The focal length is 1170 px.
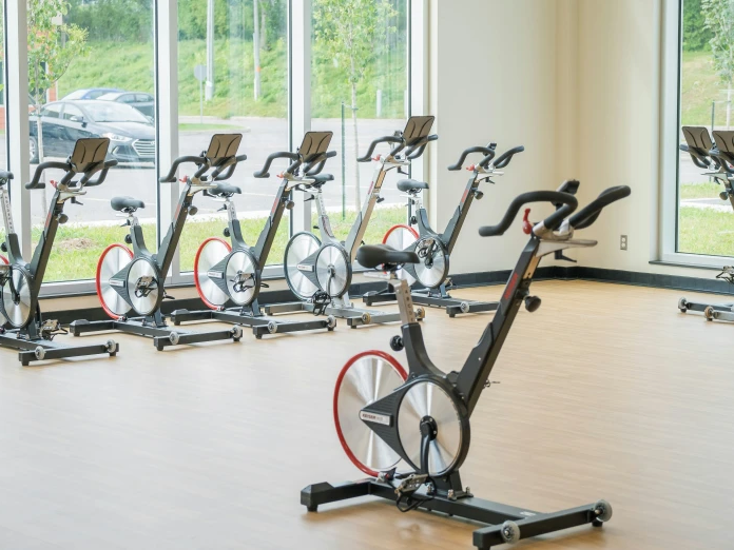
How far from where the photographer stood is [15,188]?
8.16 m

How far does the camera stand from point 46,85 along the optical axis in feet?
27.6

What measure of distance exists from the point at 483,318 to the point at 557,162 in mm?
3009

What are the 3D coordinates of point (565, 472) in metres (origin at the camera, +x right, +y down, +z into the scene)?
(0.76, 0.75, 4.44)

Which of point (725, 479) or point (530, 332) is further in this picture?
point (530, 332)

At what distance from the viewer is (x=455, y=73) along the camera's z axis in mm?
10306

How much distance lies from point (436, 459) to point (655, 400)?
236 cm

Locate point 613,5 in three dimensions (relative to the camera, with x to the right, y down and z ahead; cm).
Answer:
(225, -247, 1066)

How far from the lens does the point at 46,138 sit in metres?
8.49

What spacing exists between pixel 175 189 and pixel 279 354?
227 centimetres

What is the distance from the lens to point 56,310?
827 centimetres

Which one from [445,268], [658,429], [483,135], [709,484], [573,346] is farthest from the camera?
[483,135]

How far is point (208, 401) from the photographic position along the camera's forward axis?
19.0 ft

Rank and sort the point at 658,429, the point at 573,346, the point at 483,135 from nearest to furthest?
the point at 658,429 < the point at 573,346 < the point at 483,135

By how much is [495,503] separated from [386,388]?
53 centimetres

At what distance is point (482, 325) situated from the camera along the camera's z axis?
27.5 ft

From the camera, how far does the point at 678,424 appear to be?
5.27m

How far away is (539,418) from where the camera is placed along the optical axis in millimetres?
5384

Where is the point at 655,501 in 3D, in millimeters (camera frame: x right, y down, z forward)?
(1006, 789, 4062)

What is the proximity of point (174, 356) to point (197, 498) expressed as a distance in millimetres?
3113

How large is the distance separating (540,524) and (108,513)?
1.45 meters

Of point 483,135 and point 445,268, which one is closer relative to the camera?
point 445,268
